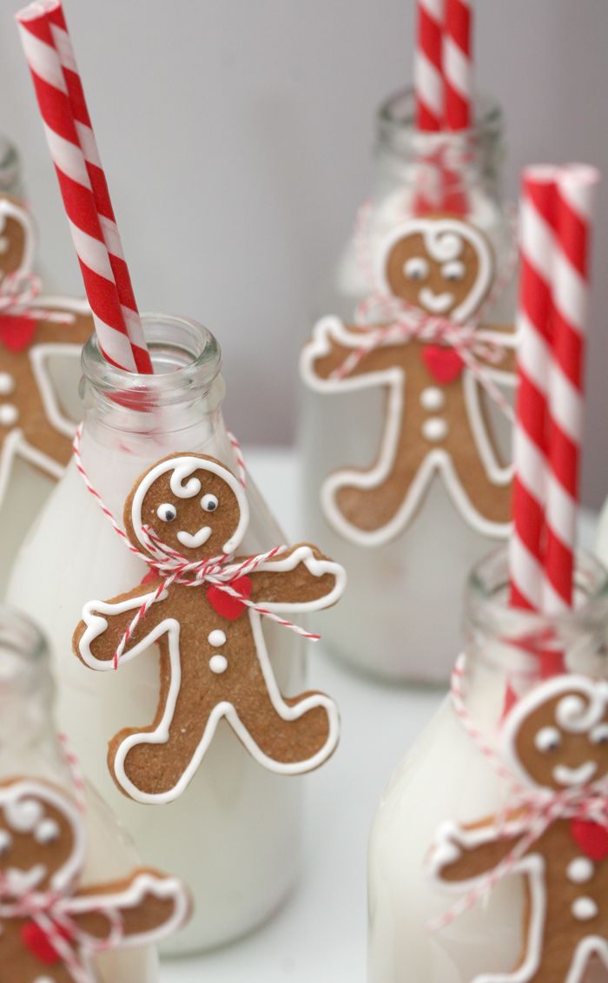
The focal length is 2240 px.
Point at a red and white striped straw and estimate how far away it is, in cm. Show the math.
Location: (549, 389)
Edges: (541, 672), (557, 169)
Span in pixels = sqrt((557 - 541)^2 + (672 - 169)^2) = 503 px
Physical span: about 9.2 cm
Distance = focal length * physical span / span in pixels = 2240 * 9.2 / 503 = 41.0 cm
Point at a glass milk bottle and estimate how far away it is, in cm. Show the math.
Location: (97, 565)
Edges: (93, 339), (215, 944)
Span in pixels = sqrt((215 - 93)^2 + (944 - 339)^2) = 617 px
Physical span: about 13.4 cm
Distance = focal length * physical span / span in pixels = 2240 * 13.4 / 617 = 48.6 cm
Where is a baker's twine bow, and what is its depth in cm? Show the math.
Location: (187, 567)
Edges: (75, 461), (317, 640)
Span in pixels = sqrt((317 - 75)^2 + (640 - 461)^2) = 301 px
Physical span: about 6.3 cm
Distance = focal length * physical span / span in pixels = 2240 * 6.3 / 301 = 46.9 cm
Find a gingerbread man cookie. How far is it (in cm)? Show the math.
Location: (209, 634)
Edges: (186, 784), (192, 454)
Span in pixels = sqrt((192 - 186)^2 + (784 - 454)^2) = 330 px
Physical span: about 7.0 cm
Distance = focal length * physical span / span in pixels = 2240 * 7.0 / 330 = 47.5 cm
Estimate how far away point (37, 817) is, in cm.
40.8
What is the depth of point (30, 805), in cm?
40.7
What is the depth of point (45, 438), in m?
0.548
